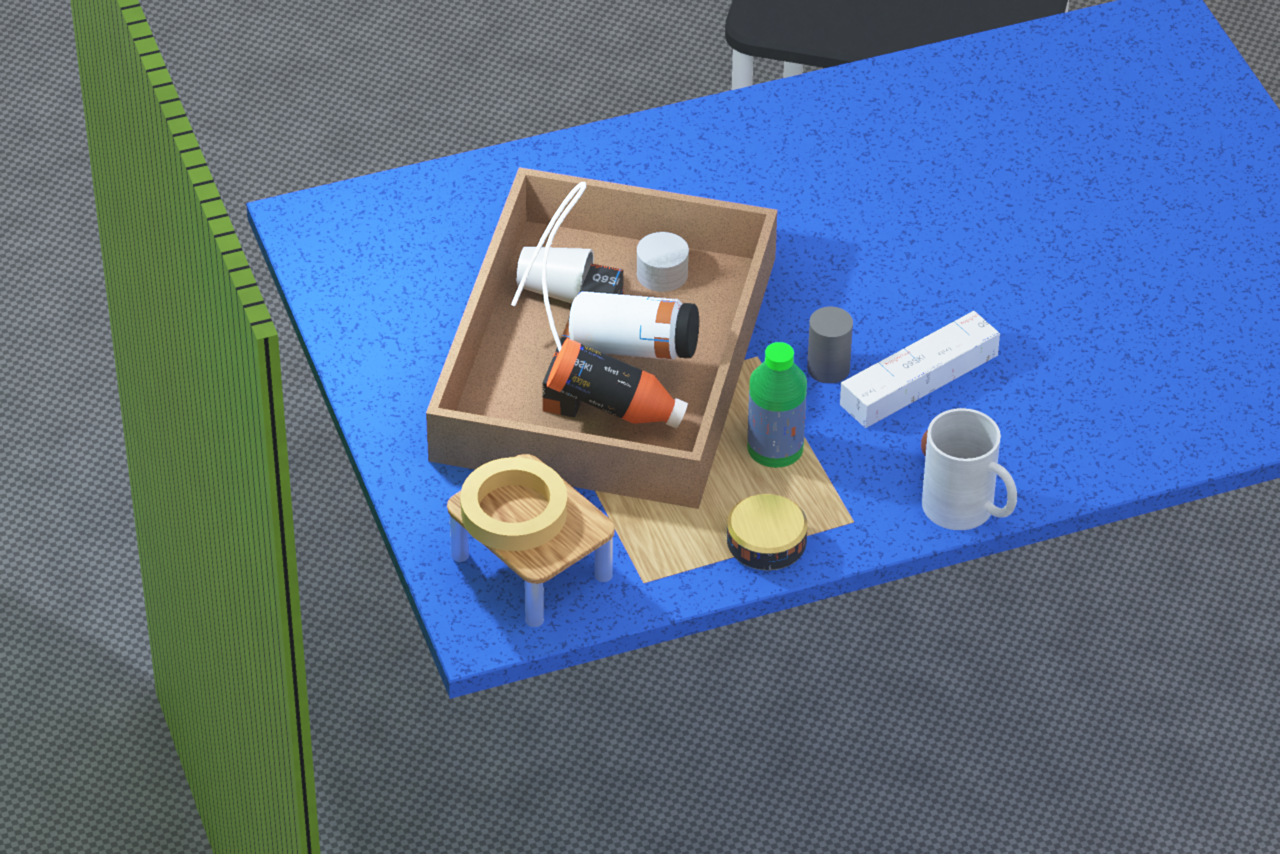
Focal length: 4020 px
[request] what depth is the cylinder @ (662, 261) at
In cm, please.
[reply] 451 centimetres
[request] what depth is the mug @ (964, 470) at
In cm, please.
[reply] 422 centimetres
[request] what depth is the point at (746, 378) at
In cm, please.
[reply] 444 centimetres
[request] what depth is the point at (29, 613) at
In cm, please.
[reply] 529 centimetres
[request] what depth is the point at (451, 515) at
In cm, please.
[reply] 420 centimetres
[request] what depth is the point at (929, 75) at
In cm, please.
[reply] 480 centimetres
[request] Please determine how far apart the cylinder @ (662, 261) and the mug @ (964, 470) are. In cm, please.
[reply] 49 centimetres
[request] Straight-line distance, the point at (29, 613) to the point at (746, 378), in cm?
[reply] 128 centimetres
